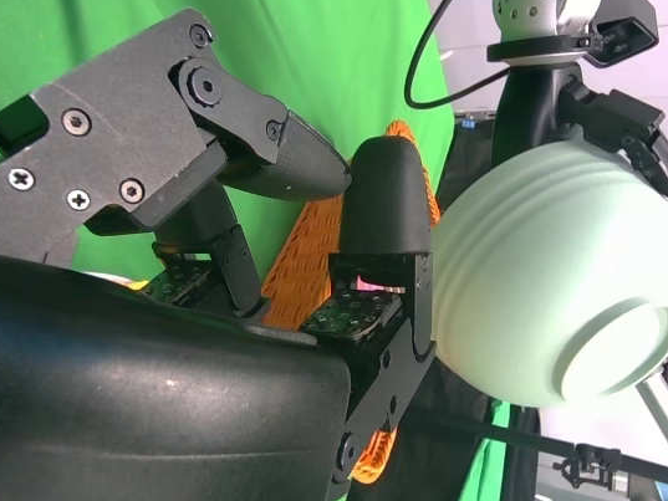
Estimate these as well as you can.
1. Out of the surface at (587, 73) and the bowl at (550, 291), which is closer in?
The bowl at (550, 291).
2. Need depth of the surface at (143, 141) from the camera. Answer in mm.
96 mm.
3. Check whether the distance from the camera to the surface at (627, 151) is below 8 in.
No.
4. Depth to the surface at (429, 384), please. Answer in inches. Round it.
35 in.
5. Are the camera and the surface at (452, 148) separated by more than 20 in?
Yes.
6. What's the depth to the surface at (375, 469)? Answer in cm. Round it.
43 cm.
